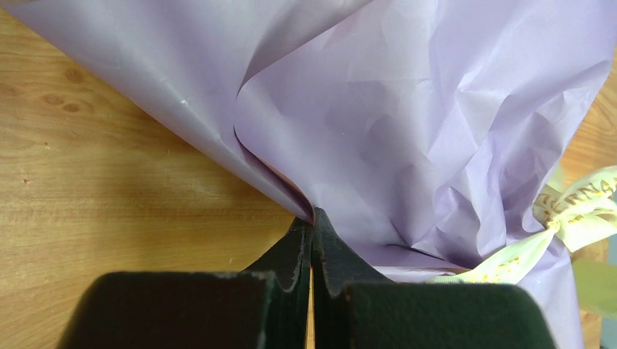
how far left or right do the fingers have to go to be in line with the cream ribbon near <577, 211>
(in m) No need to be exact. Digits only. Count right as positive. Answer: 0.15
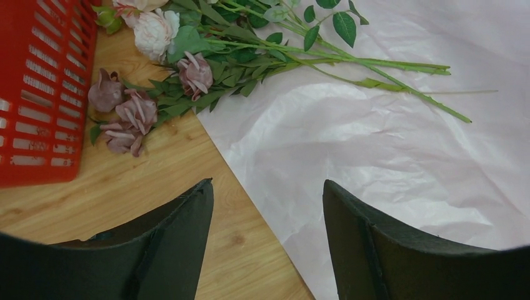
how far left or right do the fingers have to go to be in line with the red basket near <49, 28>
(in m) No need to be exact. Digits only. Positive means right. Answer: -0.22
